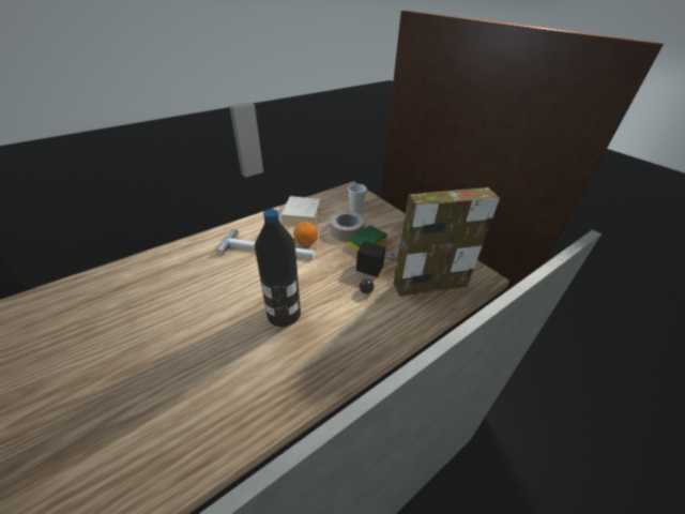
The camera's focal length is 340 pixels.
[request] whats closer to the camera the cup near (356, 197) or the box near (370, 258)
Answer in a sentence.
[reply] Comparing the cup near (356, 197) and the box near (370, 258), the smaller distance from the camera belongs to the box.
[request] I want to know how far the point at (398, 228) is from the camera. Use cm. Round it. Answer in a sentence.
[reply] The point at (398, 228) appears at a camera distance of 120 cm.
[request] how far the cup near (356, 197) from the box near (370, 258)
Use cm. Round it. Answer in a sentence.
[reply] Measured point to point, the cup near (356, 197) and the box near (370, 258) are 33 cm apart.
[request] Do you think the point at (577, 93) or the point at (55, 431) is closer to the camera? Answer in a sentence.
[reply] Between the point at (577, 93) and the point at (55, 431), the one more in the foreground is the point at (55, 431).
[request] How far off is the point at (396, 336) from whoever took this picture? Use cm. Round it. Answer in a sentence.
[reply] From the lens, the point at (396, 336) is about 84 cm away.
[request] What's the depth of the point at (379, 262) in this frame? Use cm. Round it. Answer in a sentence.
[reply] The distance between the lens and the point at (379, 262) is 97 cm.
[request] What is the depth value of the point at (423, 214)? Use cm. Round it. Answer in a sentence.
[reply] The point at (423, 214) sits 78 cm from the camera.
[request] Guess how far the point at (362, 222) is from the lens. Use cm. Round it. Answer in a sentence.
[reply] From the lens, the point at (362, 222) is about 114 cm away.
